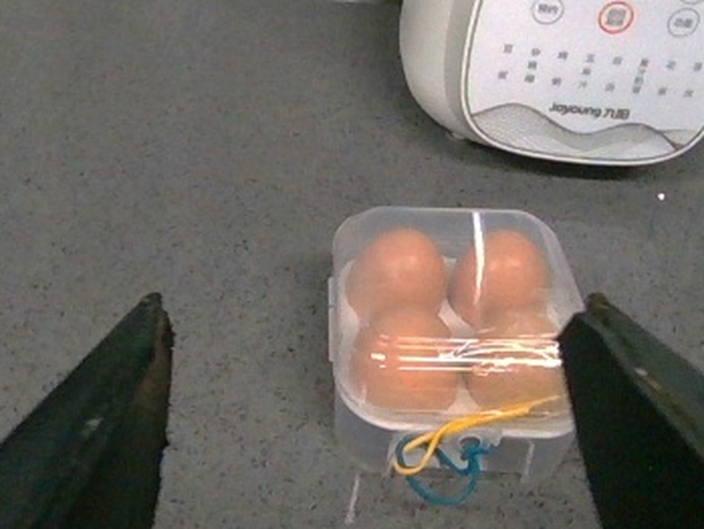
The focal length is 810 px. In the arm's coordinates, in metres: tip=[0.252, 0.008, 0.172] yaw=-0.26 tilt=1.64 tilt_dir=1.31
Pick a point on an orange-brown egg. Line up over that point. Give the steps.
Orange-brown egg: at (398, 271)
Going straight down, the gripper lands: below the picture
Offset right in the picture ≈ 0.041 m
Offset up in the picture ≈ 0.194 m
Picture right, in the arm's axes = (cos(yaw), sin(yaw)) = (cos(-0.26), sin(-0.26)) = (0.966, -0.257)
Picture up, in the arm's axes = (-sin(yaw), cos(yaw)) = (0.257, 0.966)
Move = offset right * picture right + offset up * picture up = 0.041 * (0.966, -0.257) + 0.194 * (0.257, 0.966) = (0.089, 0.177) m
New position = tip + move = (0.252, 0.008) + (0.089, 0.177) = (0.341, 0.185) m
Distance to move = sqrt(0.089^2 + 0.177^2) = 0.198 m
Lined up already (within 0.02 m)? 0.198 >= 0.02, so no
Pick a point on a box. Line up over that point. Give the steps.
Box: at (450, 301)
Going straight down, the gripper lands: below the picture
Offset right in the picture ≈ 0.063 m
Offset up in the picture ≈ 0.192 m
Picture right, in the arm's axes = (cos(yaw), sin(yaw)) = (cos(-0.26), sin(-0.26)) = (0.966, -0.257)
Picture up, in the arm's axes = (-sin(yaw), cos(yaw)) = (0.257, 0.966)
Move = offset right * picture right + offset up * picture up = 0.063 * (0.966, -0.257) + 0.192 * (0.257, 0.966) = (0.110, 0.169) m
New position = tip + move = (0.252, 0.008) + (0.110, 0.169) = (0.362, 0.177) m
Distance to move = sqrt(0.110^2 + 0.169^2) = 0.202 m
Lined up already (within 0.02 m)? 0.202 >= 0.02, so no
